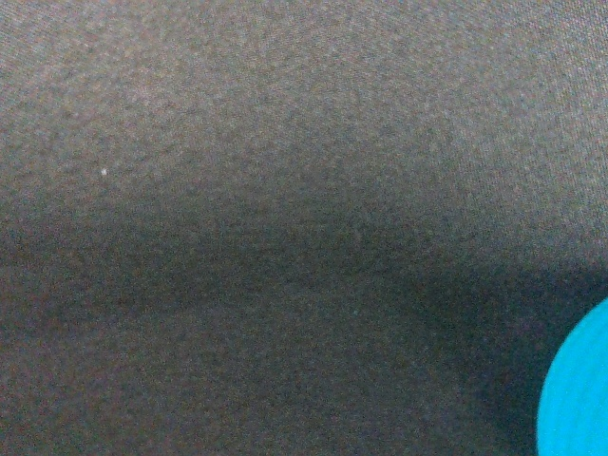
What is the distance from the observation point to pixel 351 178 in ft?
0.360

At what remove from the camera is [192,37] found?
110 millimetres

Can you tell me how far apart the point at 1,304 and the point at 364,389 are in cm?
7.0

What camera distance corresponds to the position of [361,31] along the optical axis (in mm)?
110

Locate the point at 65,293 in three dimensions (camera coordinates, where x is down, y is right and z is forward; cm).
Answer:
(1.2, -4.5, 11.0)

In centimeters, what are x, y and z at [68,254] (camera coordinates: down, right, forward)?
(0.5, -4.5, 11.0)

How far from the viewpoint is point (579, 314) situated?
0.109 meters

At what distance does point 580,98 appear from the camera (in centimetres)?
10.9

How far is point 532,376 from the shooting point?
0.109m

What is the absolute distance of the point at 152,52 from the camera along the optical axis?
0.361 feet

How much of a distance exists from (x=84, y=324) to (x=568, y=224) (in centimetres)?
9.3

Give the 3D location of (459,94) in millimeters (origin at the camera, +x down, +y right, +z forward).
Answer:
(-25, 29, 110)

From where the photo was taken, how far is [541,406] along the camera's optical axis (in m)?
0.101

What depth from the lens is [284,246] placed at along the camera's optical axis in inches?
4.32

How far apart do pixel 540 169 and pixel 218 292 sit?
65 millimetres

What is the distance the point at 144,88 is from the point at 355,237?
4.9 cm

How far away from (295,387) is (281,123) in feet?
0.165

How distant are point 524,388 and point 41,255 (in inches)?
3.72
